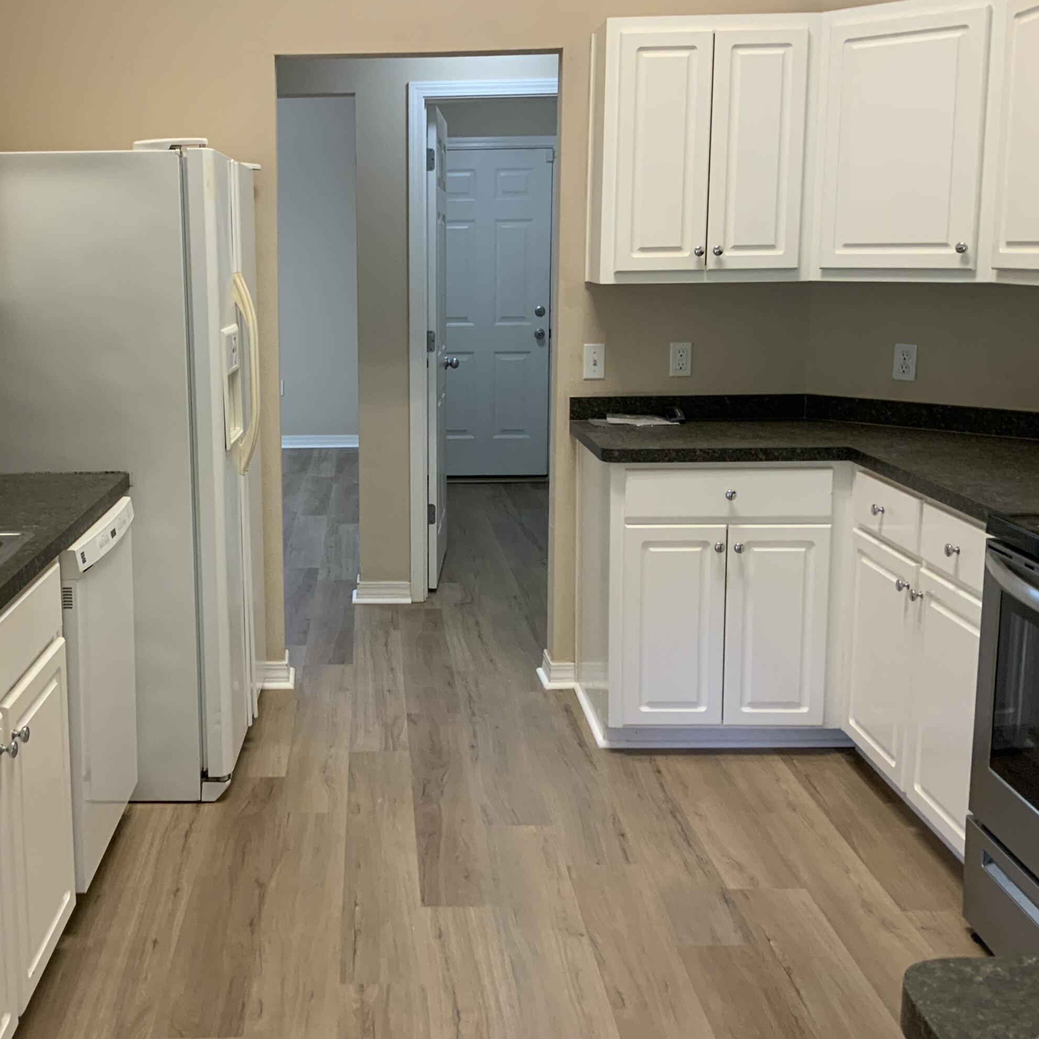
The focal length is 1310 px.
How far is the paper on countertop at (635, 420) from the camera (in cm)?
420.8
